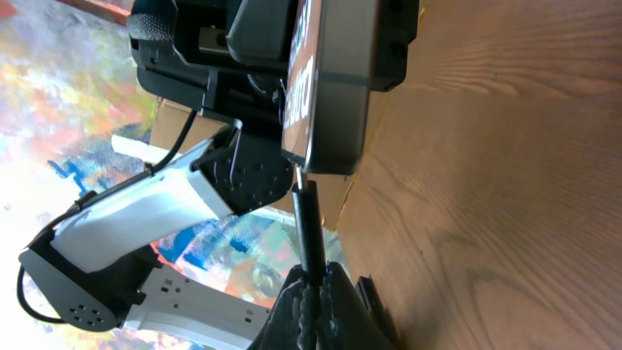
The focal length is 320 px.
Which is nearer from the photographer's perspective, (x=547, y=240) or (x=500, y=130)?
(x=547, y=240)

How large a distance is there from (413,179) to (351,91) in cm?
55.0

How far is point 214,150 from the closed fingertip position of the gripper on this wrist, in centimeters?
18.8

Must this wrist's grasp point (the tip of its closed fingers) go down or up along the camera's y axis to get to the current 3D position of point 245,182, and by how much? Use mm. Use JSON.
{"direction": "up", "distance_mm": 28}

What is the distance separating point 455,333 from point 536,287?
0.120 meters

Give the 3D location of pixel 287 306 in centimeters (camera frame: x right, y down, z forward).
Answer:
(-0.5, 3.1, 7.3)

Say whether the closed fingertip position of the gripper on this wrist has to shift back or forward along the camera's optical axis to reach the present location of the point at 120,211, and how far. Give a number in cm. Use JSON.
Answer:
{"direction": "forward", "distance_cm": 19.4}

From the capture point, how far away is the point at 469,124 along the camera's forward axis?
0.462m

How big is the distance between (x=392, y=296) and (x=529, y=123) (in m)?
0.331

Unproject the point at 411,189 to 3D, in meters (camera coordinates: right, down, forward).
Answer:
(0.190, 0.029, 0.579)

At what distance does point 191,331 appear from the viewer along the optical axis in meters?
0.368

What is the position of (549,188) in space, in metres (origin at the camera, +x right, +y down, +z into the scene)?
(0.232, 0.014, 0.300)

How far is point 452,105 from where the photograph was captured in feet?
1.737

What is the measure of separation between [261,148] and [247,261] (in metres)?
0.856

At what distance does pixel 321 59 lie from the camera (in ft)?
0.214

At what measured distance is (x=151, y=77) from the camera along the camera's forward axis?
21.9 centimetres

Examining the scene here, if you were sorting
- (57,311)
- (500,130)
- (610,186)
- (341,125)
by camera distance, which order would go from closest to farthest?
(341,125)
(610,186)
(57,311)
(500,130)

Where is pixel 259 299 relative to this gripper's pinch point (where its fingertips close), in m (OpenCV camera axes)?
(-0.165, 0.392, 0.965)

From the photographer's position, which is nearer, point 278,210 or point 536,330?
point 536,330

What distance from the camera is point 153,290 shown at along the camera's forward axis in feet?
1.184

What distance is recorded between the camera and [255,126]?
0.743ft

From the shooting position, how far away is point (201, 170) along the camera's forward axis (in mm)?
248

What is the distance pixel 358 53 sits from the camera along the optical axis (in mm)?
65

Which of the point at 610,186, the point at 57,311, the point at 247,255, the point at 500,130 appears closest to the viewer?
the point at 610,186

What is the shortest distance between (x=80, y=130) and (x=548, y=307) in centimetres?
105.9

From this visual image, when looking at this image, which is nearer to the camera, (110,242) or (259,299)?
(110,242)

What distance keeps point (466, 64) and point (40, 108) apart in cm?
104.0
